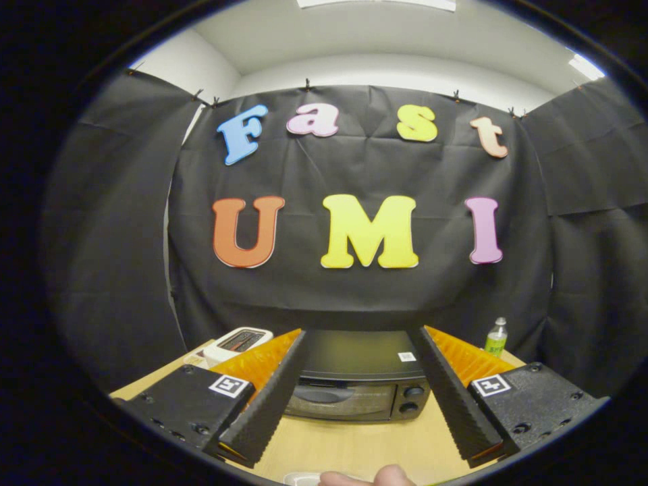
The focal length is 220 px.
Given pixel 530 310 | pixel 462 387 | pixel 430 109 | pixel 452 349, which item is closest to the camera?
pixel 462 387

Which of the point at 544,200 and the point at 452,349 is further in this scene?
the point at 544,200

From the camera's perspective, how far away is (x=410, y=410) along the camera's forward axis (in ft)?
0.850

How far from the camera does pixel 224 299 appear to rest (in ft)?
2.566

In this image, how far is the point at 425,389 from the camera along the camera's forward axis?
0.262m

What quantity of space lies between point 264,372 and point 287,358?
1.9 cm

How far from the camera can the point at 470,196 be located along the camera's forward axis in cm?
73.3

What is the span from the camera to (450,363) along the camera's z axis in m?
0.081

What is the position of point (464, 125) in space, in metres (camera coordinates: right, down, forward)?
(0.668, -0.713, 0.800)

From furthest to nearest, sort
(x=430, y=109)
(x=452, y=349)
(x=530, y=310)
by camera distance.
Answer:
(x=430, y=109) → (x=530, y=310) → (x=452, y=349)

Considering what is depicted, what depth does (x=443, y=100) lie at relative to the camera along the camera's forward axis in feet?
2.768

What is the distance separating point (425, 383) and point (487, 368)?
0.294 meters

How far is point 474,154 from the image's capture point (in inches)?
29.82

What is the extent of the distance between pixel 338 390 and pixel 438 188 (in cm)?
85.0

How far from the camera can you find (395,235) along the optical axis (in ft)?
2.516

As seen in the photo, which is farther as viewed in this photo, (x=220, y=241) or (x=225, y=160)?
(x=225, y=160)

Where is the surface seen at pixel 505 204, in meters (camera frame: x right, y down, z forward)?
(0.746, -0.202, 0.680)

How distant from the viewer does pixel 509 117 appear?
2.370 feet

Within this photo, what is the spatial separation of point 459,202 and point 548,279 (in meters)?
0.609

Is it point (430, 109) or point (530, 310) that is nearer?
point (530, 310)

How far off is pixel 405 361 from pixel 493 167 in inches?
38.45

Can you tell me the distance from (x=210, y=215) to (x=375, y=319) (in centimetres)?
81.6

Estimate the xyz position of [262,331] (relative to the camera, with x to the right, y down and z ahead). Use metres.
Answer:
(-0.197, 0.297, 0.601)
